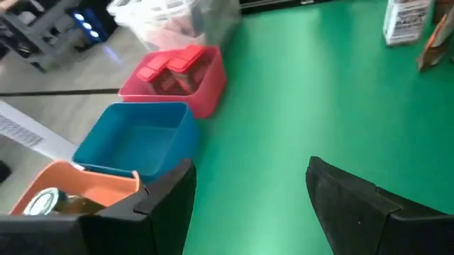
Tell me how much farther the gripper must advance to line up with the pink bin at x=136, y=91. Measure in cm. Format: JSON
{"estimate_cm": 36.3}
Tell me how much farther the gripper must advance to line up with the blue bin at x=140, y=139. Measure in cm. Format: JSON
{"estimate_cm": 32.3}
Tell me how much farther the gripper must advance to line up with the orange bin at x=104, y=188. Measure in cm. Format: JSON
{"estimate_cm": 23.8}
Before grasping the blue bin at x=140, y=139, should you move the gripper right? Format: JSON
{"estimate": false}
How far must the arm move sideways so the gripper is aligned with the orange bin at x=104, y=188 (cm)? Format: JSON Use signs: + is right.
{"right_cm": -22.6}
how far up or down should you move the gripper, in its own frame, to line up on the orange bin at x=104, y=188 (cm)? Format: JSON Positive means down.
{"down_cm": 17.4}
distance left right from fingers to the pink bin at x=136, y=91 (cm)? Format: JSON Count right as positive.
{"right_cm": -19.8}
